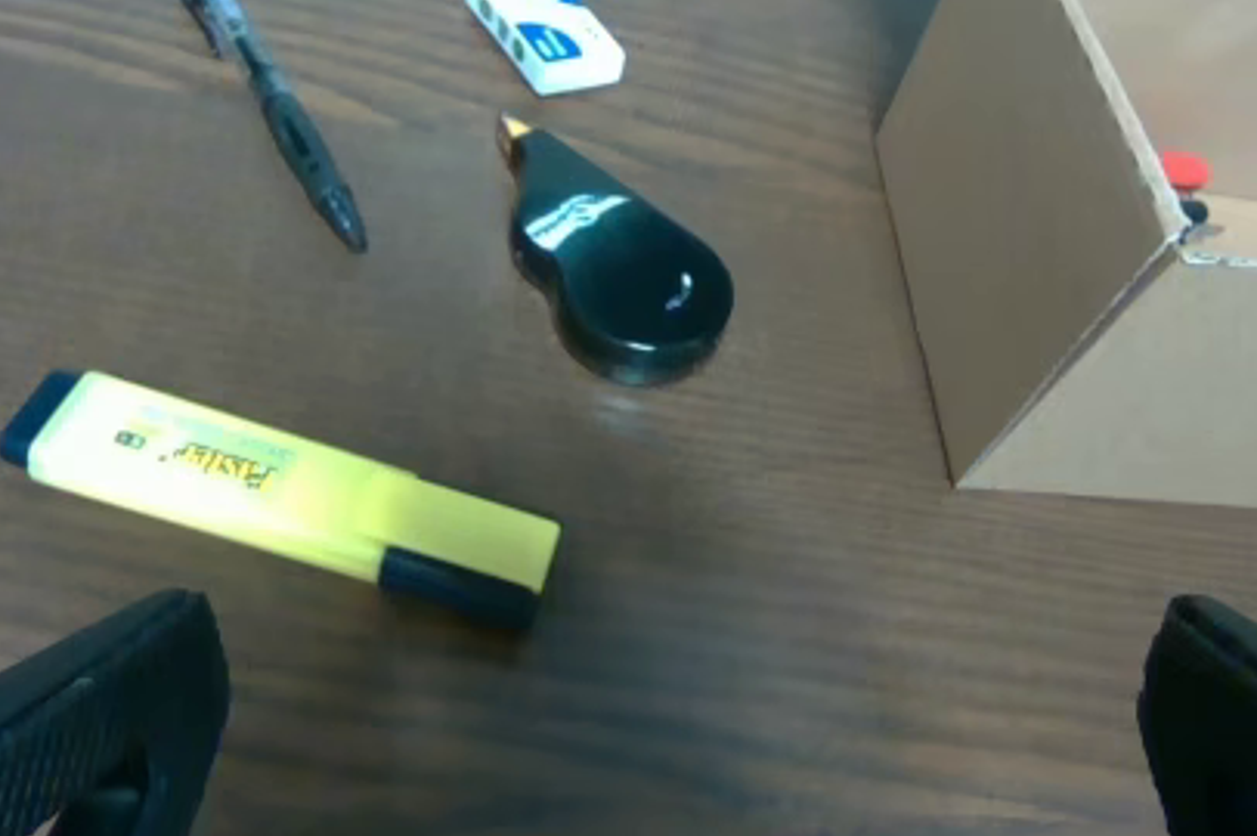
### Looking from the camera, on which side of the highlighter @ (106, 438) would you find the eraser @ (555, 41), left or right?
right

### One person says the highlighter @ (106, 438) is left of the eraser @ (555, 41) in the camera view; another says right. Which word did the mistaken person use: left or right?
right

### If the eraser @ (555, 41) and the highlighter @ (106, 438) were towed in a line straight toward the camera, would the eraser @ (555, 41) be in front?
no

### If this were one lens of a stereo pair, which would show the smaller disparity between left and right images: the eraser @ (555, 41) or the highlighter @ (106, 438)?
the eraser

